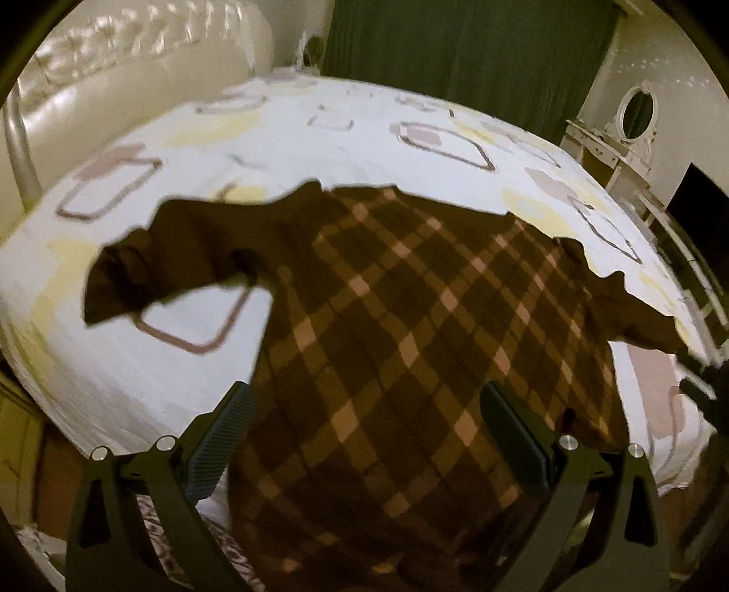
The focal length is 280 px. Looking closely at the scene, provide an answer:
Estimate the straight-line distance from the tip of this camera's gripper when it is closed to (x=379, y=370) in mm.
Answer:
65

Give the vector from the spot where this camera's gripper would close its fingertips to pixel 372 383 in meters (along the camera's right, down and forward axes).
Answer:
(0.003, 0.018, 0.057)

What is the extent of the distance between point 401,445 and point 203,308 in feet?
0.622

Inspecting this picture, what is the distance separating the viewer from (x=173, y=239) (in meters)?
0.219

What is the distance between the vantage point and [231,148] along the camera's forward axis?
1.378ft

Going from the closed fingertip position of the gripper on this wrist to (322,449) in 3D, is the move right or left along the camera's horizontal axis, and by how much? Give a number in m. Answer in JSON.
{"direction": "left", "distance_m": 0.028}

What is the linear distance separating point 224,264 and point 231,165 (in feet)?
0.876

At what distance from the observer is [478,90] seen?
1952 mm

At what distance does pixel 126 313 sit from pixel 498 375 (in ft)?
1.105

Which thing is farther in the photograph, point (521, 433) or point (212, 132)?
point (212, 132)

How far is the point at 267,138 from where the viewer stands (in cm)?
46.1

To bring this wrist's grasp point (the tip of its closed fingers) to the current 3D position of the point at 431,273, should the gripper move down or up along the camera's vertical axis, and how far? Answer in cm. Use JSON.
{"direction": "up", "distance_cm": 6.7}

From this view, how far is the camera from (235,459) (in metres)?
0.144

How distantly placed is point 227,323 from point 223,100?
38.43 inches

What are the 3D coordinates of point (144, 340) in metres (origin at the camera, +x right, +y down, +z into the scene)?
(-0.188, 0.029, 0.180)

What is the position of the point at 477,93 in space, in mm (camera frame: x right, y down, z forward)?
(1071, -2078, 1977)

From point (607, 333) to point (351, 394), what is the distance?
341 mm

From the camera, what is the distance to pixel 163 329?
7.49 inches

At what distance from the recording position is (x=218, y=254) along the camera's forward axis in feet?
0.732

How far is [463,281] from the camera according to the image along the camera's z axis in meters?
0.270

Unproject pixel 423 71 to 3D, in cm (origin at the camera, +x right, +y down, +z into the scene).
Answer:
(53.0, -221.9, 190.3)

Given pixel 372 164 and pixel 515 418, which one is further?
pixel 372 164

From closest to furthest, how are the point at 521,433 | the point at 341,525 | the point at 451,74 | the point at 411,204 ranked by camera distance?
the point at 521,433, the point at 341,525, the point at 411,204, the point at 451,74

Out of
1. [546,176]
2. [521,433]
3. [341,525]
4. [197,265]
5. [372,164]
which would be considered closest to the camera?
[521,433]

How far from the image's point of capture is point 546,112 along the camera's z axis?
1.935 meters

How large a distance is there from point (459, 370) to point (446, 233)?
176 millimetres

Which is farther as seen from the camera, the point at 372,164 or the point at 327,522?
the point at 372,164
